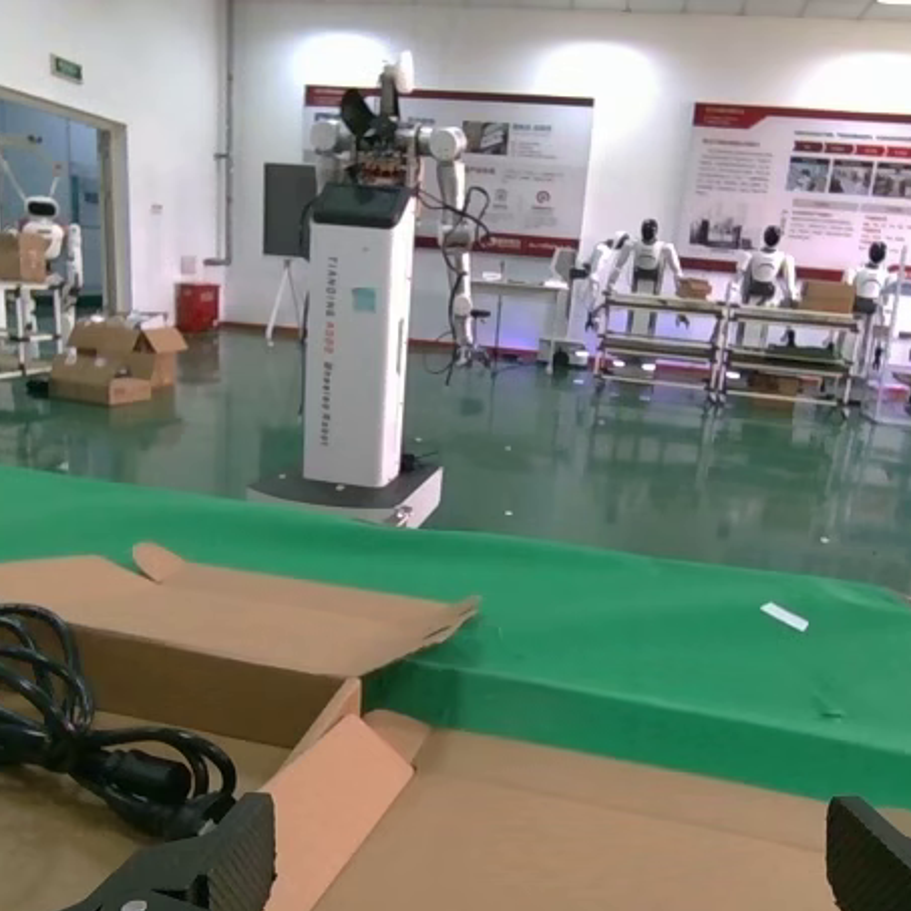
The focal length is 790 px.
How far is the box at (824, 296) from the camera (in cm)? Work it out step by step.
Actual size ≈ 36.5 cm
Opposite edges: (800, 294), (854, 299)
Apparent size = √((854 - 800)² + (299 - 294)²) = 54 px
Depth = focal length · actual size / apparent size = 790 · 36.5 / 54 = 534.0 cm
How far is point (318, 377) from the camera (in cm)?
259.6
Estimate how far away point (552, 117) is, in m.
6.25
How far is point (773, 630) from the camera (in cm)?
64.1
